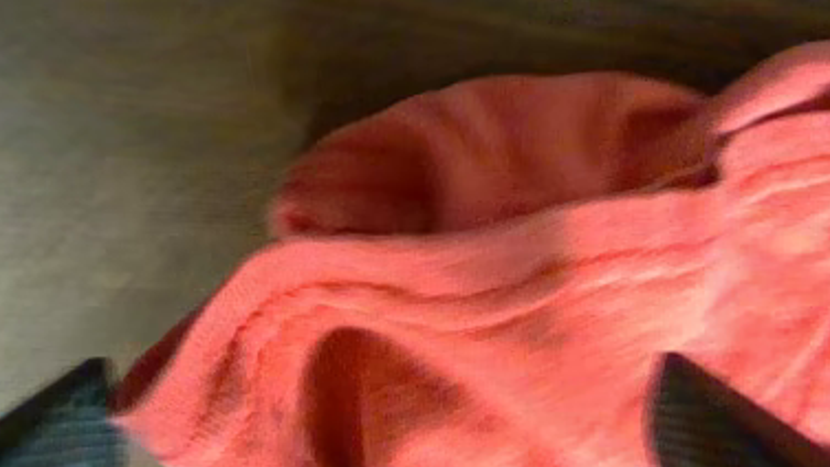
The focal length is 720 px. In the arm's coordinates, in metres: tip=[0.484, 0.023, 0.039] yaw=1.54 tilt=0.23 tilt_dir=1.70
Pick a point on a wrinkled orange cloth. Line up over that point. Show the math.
Wrinkled orange cloth: pixel (815, 227)
Going straight down, the gripper lands at: (370, 356)
Gap right in the picture ≈ 0.088 m
Gap up in the picture ≈ 0.002 m
Picture right, in the arm's axes = (cos(yaw), sin(yaw)) = (cos(1.54), sin(1.54)) = (0.031, 1.000)
Picture up, in the arm's axes = (-sin(yaw), cos(yaw)) = (-1.000, 0.031)
Move = gap right × picture right + gap up × picture up = 0.088 × (0.031, 1.000) + 0.002 × (-1.000, 0.031) = (0.001, 0.088) m
New position = tip + move = (0.484, 0.023) + (0.001, 0.088) = (0.485, 0.111) m
Distance to move = √(0.001² + 0.088²) = 0.088 m
Lined up before moving (within 0.02 m)? 0.088 ≥ 0.02, so no
